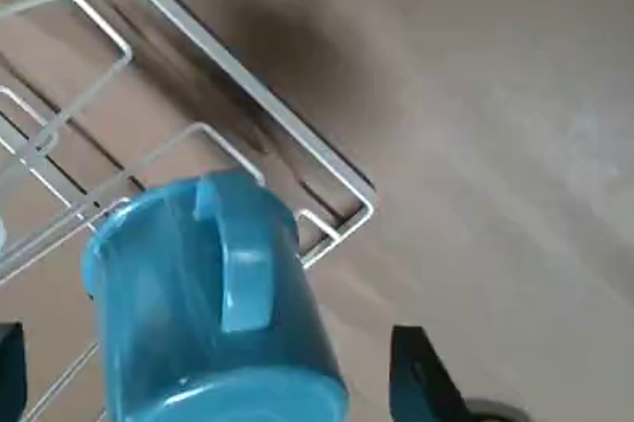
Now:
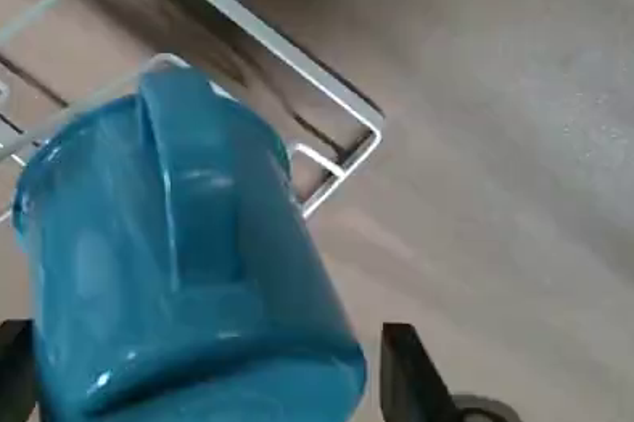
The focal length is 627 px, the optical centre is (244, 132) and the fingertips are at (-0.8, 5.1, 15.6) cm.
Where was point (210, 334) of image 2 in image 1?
[242, 366]
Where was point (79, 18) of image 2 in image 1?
[129, 84]
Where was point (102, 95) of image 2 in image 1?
[150, 160]
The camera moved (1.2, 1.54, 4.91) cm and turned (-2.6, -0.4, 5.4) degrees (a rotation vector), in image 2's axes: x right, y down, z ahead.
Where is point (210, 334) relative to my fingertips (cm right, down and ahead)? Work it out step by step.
Same point in image 1: (242, 366)
Lens distortion: small
Without the rotation = (242, 366) rotated by (2.6, 0.4, -5.4) degrees = (267, 333)
Parallax in x = 267 - 210 = 57 px
Pixels from centre = 267 - 244 = 23 px
Depth = (focal length * move right - pixels from centre * move ahead) / parallax = (627 * 1.2 - 23 * 4.91) / 57 = (752.4 - 112.93) / 57 = 639.47 / 57 = 11.2 cm
Right of the camera = (x - centre x) * depth / focal length = (210 - 244) * 11.2 / 627 = -0.6 cm
Down from the camera = (y - centre y) * depth / focal length = (334 - 132) * 11.2 / 627 = 3.6 cm
From the fingertips = (right, down, depth) - fingertips = (-0.6, 3.6, 11.2) - (-0.8, 5.1, 15.6) = (0.2, -1.5, -4.4) cm
Would the fingertips close on that exact spot? no
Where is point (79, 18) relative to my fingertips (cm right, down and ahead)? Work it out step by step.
Same point in image 1: (129, 84)
Lens distortion: small
Without the rotation = (129, 84) rotated by (2.6, 0.4, -5.4) degrees = (128, 66)
Parallax in x = 128 - 79 = 49 px
Pixels from centre = 128 - 244 = -116 px
Depth = (focal length * move right - pixels from centre * move ahead) / parallax = (627 * 1.2 - (-116) * 4.91) / 49 = (752.4 - (-569.56)) / 49 = 1321.96 / 49 = 27.0 cm
Right of the camera = (x - centre x) * depth / focal length = (79 - 244) * 27.0 / 627 = -7.1 cm
Down from the camera = (y - centre y) * depth / focal length = (18 - 132) * 27.0 / 627 = -4.9 cm
From the fingertips = (right, down, depth) - fingertips = (-7.1, -4.9, 27.0) - (-0.8, 5.1, 15.6) = (-6.3, -10.0, 11.4) cm
Would the fingertips close on that exact spot? no
